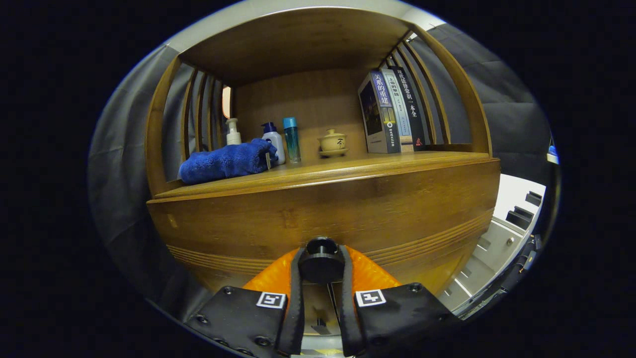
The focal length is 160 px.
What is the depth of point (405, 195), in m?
0.146
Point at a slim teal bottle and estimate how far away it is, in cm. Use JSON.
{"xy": [290, 127], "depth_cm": 41.4}
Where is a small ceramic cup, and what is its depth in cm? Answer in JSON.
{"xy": [334, 140], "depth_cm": 42.0}
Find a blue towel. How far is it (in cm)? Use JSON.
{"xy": [237, 160], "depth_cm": 22.6}
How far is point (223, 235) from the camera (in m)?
0.153
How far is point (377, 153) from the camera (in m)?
0.382
